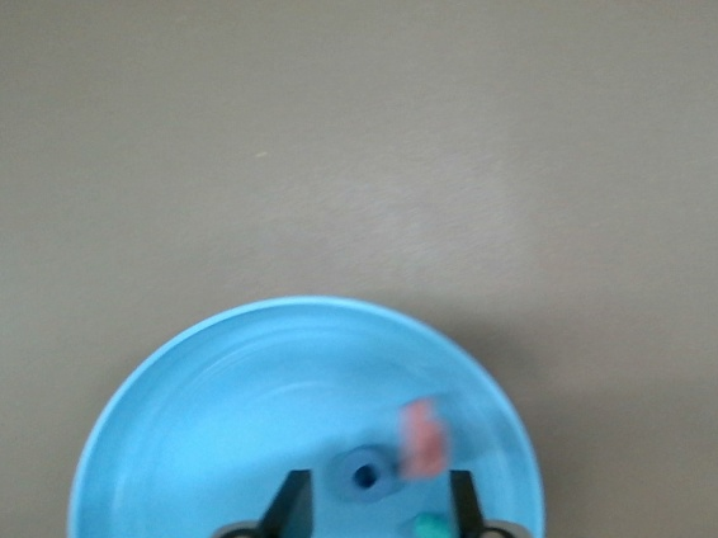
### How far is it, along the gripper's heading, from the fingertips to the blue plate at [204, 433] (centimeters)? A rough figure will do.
6 centimeters

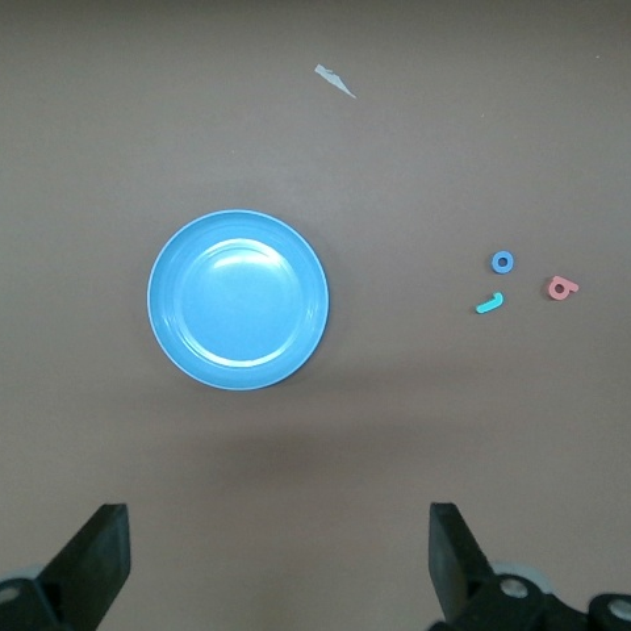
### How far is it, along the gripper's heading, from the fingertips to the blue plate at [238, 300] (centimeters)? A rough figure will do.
42 centimeters

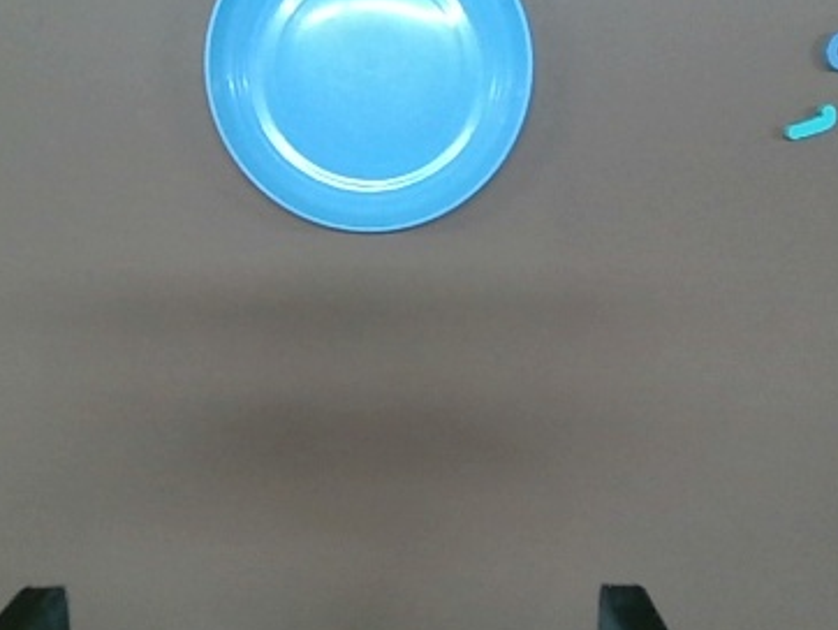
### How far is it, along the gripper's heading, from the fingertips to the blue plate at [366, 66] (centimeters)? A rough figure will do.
41 centimeters

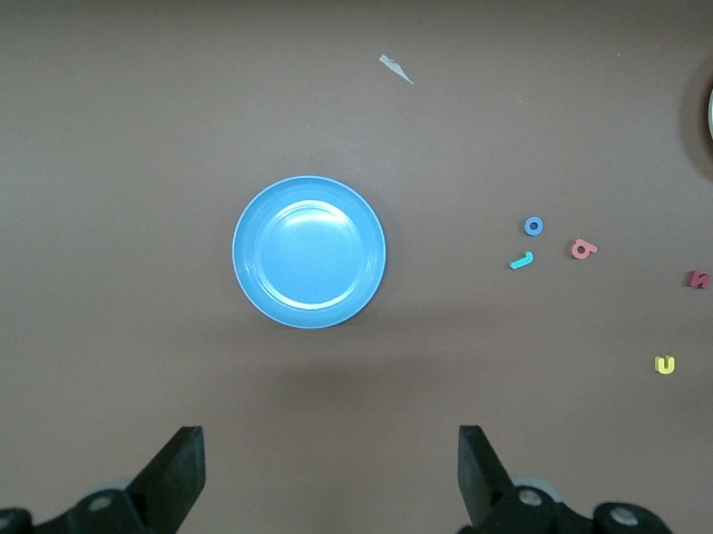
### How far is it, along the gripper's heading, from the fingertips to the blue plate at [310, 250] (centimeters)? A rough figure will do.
42 centimeters

